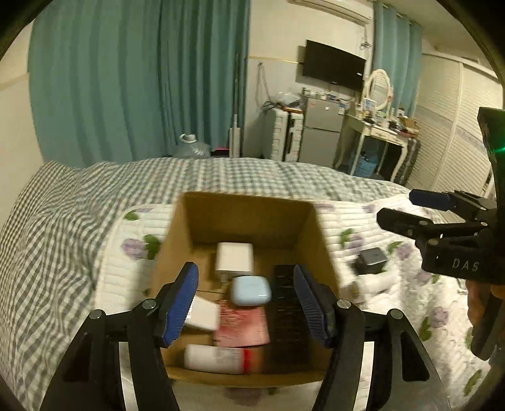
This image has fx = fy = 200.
1. After rotating the image 180 degrees, would the white tube at pixel (215, 357) be shown higher than the white charger at pixel (234, 258)?
yes
2. Which side edge of the image, left or right, would the small dark box at pixel (371, 259) reach if pushed sideways along the longest route out?
left
